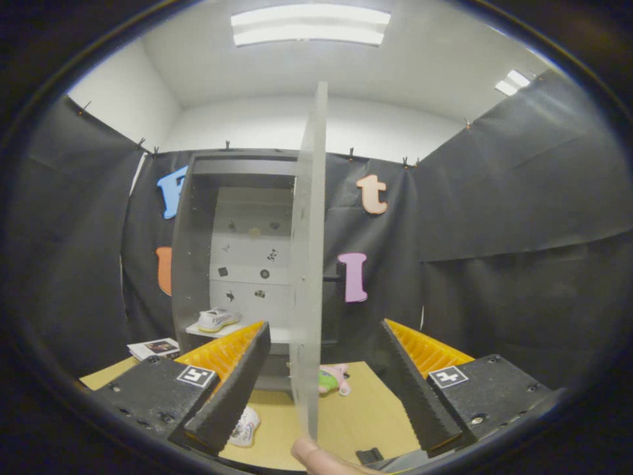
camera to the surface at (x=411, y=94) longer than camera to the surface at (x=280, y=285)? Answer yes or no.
yes
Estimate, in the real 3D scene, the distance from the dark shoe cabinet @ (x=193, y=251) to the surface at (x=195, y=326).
297 millimetres
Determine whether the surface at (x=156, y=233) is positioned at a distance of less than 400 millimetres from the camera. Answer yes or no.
no
